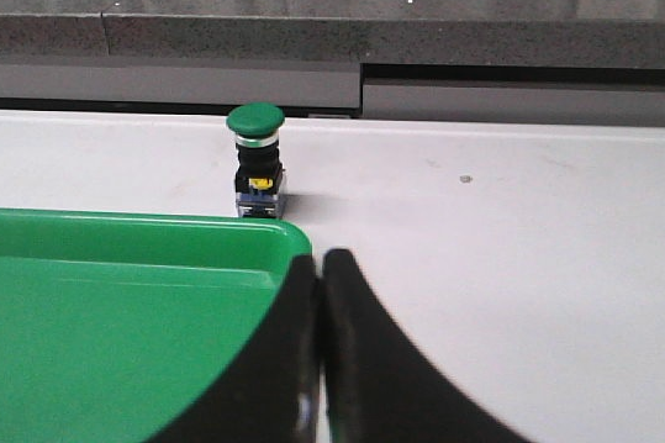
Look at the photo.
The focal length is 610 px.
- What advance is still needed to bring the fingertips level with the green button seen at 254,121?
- 27.0 cm.
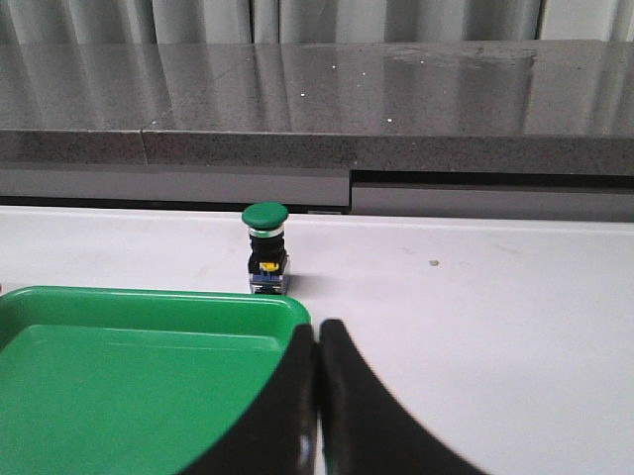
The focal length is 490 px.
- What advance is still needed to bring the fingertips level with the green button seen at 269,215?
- 27.2 cm.
